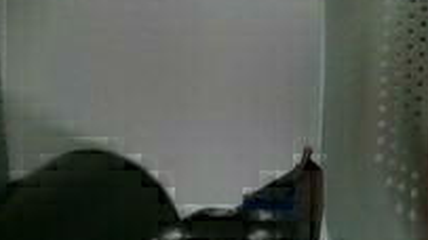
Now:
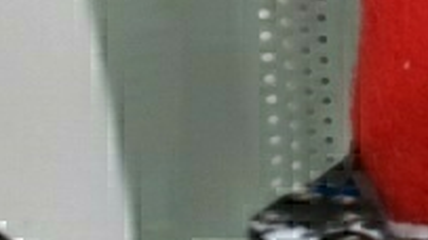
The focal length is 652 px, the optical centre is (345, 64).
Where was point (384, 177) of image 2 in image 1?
moved
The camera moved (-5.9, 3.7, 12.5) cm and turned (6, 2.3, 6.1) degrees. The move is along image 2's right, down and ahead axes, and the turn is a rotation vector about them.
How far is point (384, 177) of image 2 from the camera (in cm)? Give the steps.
Match in image 1: it moved, so can't triangulate
Depth by eye ≈ 15.0 cm
